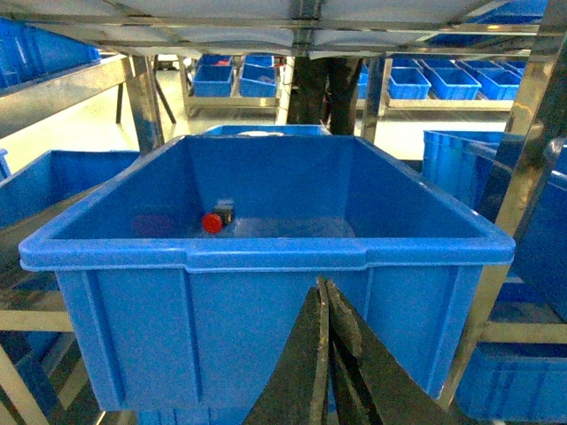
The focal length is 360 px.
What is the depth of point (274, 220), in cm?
72.5
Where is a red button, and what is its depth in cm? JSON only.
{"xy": [213, 222], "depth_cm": 65.9}
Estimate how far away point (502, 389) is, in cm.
75.7
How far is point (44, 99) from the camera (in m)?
0.637
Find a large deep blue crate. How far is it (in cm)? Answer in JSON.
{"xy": [267, 252], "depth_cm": 23.9}
